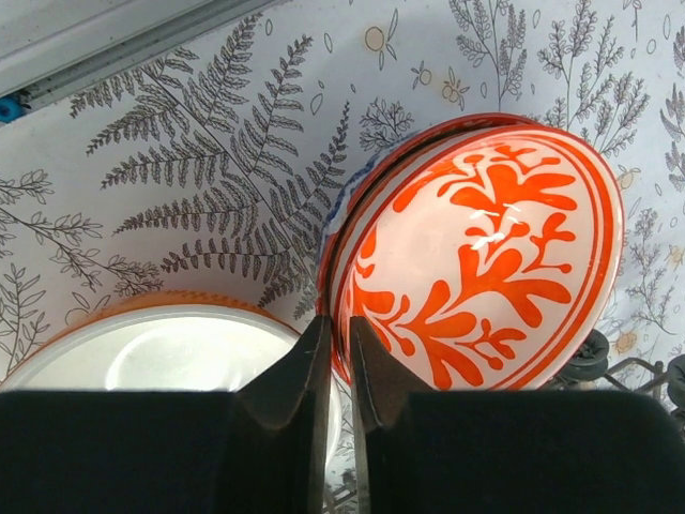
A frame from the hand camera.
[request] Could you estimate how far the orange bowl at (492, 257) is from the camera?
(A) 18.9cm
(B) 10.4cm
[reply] (A)
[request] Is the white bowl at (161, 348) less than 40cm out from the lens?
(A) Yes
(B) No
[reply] (A)
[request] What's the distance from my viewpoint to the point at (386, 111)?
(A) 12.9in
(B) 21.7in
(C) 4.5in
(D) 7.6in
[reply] (D)
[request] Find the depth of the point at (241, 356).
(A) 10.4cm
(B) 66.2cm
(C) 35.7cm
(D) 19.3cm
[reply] (D)
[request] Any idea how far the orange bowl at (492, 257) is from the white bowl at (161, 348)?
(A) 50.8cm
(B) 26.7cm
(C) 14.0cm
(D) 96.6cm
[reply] (C)
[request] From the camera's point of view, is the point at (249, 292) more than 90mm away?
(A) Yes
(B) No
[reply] (A)
